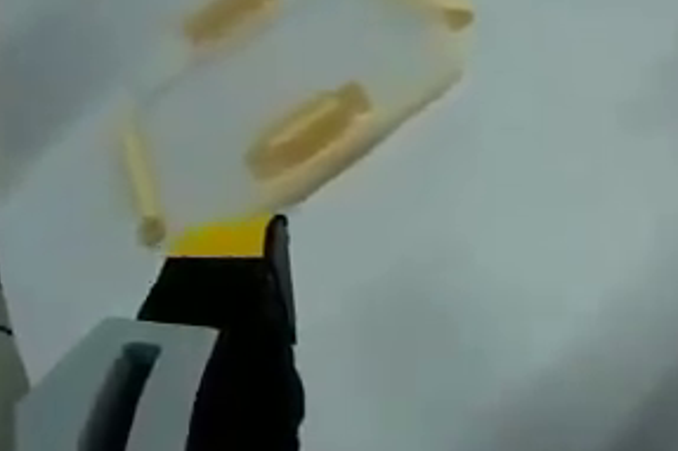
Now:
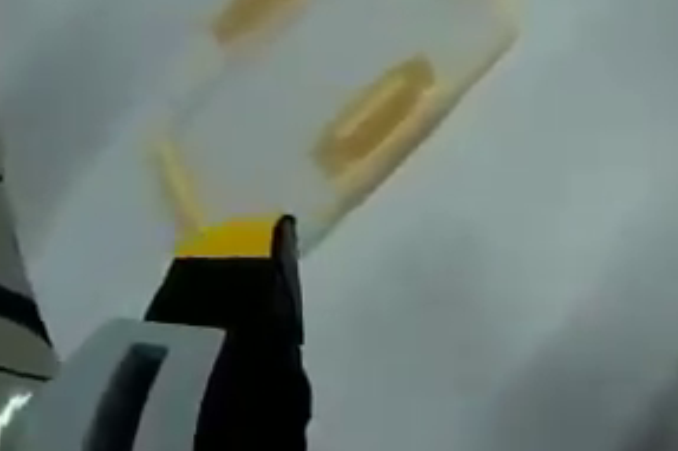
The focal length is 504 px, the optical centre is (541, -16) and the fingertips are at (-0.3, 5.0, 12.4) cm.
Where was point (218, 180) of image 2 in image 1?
[169, 168]
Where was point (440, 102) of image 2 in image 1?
[375, 128]
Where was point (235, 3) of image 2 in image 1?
[208, 9]
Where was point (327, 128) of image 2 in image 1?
[262, 136]
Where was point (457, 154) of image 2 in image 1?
[389, 176]
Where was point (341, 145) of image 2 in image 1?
[272, 153]
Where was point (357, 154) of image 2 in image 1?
[289, 164]
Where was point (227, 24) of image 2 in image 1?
[200, 27]
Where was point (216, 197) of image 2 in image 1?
[166, 183]
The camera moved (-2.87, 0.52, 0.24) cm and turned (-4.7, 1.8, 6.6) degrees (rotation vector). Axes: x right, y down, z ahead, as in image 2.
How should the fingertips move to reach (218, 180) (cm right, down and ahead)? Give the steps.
Match in image 1: (169, 168)
Lens distortion: too large to triangulate
Depth by eye ≈ 18.3 cm
Right of the camera ≈ -14.9 cm
Down from the camera ≈ 9.0 cm
Offset = (right, down, depth) - fingertips = (-14.9, 9.0, 18.3) - (-0.3, 5.0, 12.4) = (-14.6, 4.0, 5.9) cm
Between the fingers? no
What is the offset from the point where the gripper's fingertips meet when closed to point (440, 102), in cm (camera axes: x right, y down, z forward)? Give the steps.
Match in image 1: (375, 128)
Lens distortion: too large to triangulate
Depth by eye ≈ 20.1 cm
Right of the camera ≈ -4.2 cm
Down from the camera ≈ 4.9 cm
Offset = (right, down, depth) - fingertips = (-4.2, 4.9, 20.1) - (-0.3, 5.0, 12.4) = (-3.9, -0.1, 7.7) cm
Between the fingers? no
